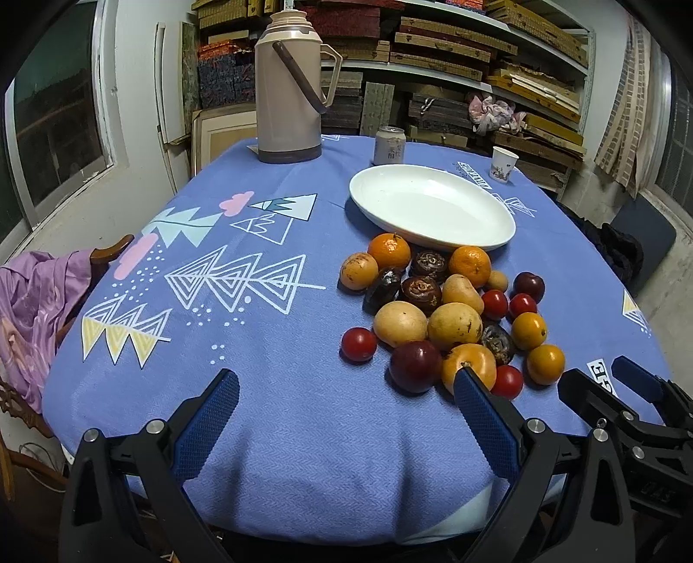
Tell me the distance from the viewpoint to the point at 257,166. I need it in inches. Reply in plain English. Somewhere near 20.5 inches.
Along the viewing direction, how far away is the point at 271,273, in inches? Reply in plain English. About 10.9 inches from the camera.
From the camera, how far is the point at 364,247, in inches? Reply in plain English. Close to 12.4 inches.
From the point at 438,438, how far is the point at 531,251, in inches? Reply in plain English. Roughly 13.2 inches.
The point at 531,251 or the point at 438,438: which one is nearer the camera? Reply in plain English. The point at 438,438 is nearer the lens.
